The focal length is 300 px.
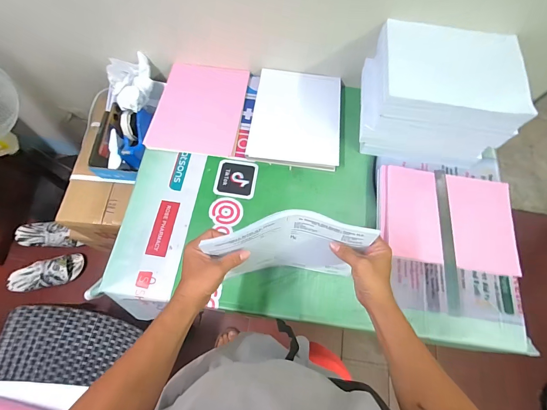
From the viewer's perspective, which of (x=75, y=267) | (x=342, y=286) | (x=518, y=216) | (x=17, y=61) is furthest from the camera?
(x=518, y=216)

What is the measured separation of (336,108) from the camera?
0.78 metres

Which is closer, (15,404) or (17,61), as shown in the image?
(15,404)

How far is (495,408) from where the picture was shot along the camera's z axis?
127.5cm

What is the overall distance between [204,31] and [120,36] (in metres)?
0.48

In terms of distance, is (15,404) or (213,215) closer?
(213,215)

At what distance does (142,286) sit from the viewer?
1.991ft

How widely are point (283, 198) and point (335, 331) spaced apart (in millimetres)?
854

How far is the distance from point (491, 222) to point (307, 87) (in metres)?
0.56

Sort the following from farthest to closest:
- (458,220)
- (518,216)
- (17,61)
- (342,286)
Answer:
(518,216) → (17,61) → (458,220) → (342,286)

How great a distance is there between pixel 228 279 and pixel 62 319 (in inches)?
22.86

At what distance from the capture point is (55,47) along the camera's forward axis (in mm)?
1152

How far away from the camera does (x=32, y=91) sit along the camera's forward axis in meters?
1.10

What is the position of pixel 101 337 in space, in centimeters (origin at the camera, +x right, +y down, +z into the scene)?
(-48.4, 37.2, 83.9)

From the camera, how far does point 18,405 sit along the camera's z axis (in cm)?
82.1

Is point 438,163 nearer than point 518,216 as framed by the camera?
Yes

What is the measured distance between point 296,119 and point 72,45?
1014mm

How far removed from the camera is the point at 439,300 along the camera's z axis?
626 mm

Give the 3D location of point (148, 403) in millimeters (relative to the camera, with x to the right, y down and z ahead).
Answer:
(-150, 239, 359)

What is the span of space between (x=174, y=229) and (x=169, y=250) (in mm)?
49

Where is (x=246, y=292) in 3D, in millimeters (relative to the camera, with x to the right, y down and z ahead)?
(-56, 180, 615)

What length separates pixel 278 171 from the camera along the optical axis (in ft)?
2.39

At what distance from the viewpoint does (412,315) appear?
62.0 cm
